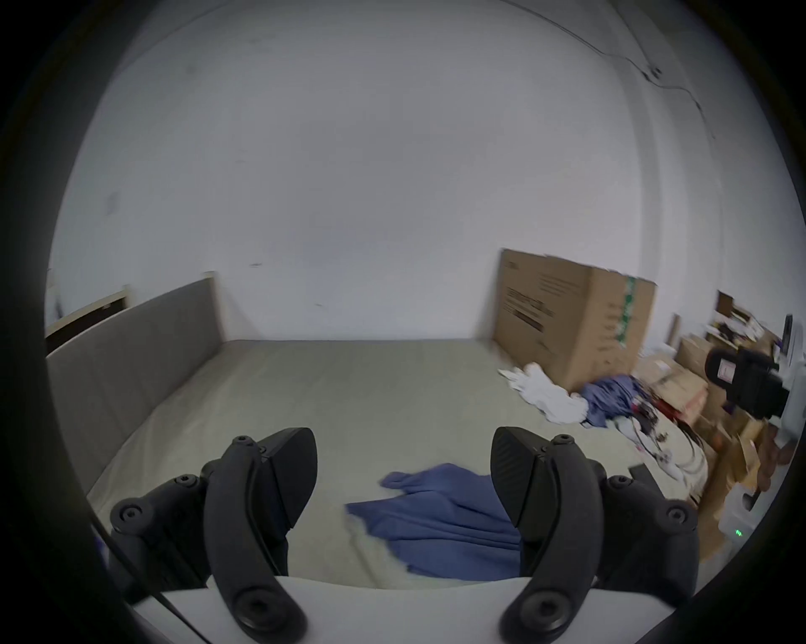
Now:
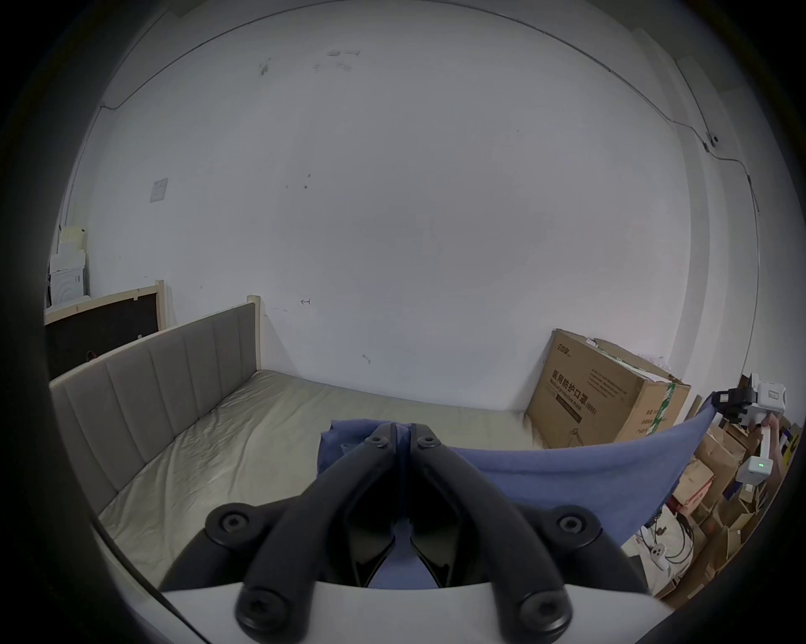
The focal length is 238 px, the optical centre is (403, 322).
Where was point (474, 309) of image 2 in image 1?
[415, 239]
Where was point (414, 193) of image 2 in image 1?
[340, 145]
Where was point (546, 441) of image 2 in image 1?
[516, 360]
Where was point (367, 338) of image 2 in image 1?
[317, 286]
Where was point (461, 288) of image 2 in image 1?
[397, 222]
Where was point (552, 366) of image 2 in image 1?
[505, 285]
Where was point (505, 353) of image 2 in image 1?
[455, 278]
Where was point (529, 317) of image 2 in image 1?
[472, 240]
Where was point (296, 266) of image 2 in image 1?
[243, 234]
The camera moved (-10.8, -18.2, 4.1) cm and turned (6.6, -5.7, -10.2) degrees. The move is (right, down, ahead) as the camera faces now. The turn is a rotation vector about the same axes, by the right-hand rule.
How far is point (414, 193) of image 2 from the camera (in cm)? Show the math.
In image 1: (340, 145)
Lens distortion: too large to triangulate
Depth by eye ≈ 94.4 cm
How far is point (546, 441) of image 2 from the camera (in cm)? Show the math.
In image 1: (516, 360)
Lens distortion: too large to triangulate
Depth by eye ≈ 92.1 cm
